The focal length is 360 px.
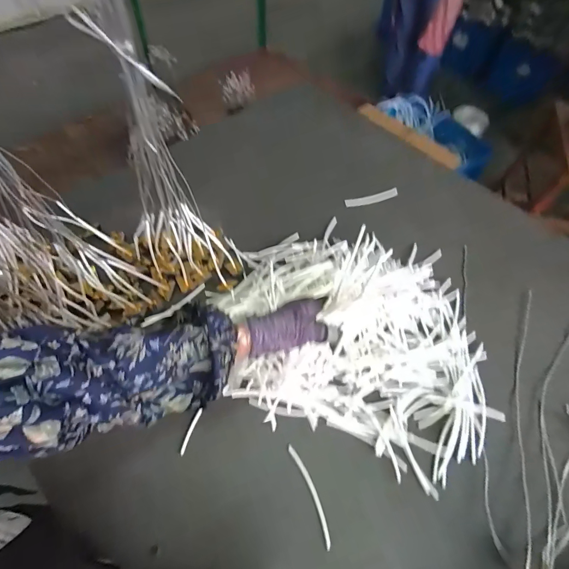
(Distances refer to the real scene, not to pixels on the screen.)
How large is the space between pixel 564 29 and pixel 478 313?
214.1 centimetres

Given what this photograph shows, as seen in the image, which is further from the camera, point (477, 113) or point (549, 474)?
point (477, 113)

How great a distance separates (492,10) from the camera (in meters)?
2.08

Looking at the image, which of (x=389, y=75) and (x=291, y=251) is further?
(x=389, y=75)

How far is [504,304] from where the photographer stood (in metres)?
0.65

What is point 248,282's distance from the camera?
646 millimetres

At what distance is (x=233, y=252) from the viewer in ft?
2.31

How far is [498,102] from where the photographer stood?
2191 mm

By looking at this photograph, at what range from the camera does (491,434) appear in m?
0.54

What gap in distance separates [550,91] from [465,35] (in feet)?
2.13

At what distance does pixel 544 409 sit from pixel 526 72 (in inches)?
89.47

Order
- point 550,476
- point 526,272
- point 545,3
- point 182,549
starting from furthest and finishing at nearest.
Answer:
point 545,3 → point 526,272 → point 550,476 → point 182,549

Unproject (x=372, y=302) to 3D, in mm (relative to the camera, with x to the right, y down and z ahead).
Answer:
(148, 31, 599)

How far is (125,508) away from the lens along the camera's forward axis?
18.53 inches

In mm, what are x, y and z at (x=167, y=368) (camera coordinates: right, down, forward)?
(-125, 91, 383)

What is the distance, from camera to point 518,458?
513 mm

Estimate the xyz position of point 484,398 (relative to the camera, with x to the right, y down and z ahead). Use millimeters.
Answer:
(310, 177, 555)

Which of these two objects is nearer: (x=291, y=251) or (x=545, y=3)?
(x=291, y=251)

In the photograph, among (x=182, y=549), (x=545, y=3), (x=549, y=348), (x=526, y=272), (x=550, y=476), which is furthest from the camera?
(x=545, y=3)

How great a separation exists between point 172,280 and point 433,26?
5.770ft

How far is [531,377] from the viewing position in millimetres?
582

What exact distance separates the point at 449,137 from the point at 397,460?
162.8 cm

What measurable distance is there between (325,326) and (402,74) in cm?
189.1
